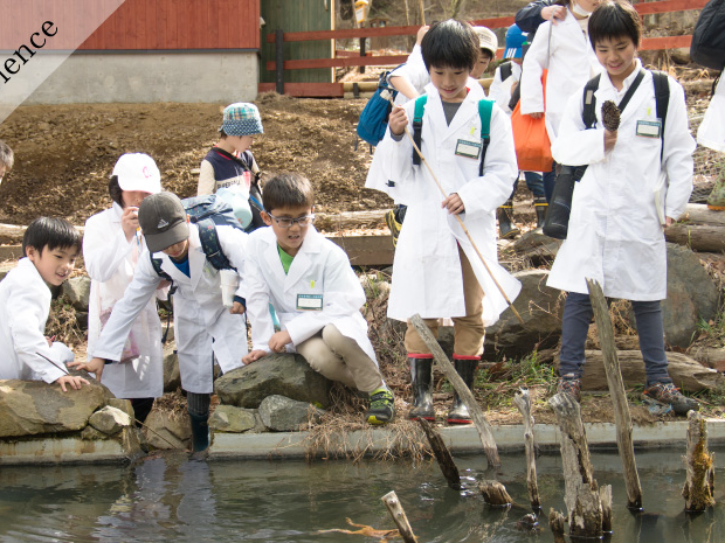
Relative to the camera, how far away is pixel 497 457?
4.00 metres

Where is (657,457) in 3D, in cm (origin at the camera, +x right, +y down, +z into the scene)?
(149, 94, 429)

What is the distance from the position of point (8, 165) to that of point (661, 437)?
12.9 ft

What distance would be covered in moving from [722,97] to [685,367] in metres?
1.79

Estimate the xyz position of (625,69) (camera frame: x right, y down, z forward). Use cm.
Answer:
(136, -105, 440)

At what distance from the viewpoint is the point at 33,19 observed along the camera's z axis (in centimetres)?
1220

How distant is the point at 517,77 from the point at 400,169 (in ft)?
8.02

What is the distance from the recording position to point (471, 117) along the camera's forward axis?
444cm

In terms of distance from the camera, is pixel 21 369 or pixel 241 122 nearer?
pixel 21 369

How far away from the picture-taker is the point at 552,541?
3274 mm

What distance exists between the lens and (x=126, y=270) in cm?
499

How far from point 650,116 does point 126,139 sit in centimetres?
796

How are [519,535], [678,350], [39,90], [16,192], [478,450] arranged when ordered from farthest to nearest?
[39,90] > [16,192] > [678,350] > [478,450] > [519,535]

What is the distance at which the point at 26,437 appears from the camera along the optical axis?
174 inches

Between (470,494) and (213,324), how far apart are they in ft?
6.11

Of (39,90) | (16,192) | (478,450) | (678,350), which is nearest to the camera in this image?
(478,450)

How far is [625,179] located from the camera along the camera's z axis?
4372 millimetres

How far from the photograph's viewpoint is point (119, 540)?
3398 millimetres

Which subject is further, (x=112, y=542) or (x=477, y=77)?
(x=477, y=77)

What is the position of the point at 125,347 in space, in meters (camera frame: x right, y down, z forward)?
(-1.37, 0.44, 4.85)

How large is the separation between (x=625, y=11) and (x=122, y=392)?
346 cm

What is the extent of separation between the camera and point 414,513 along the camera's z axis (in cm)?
360
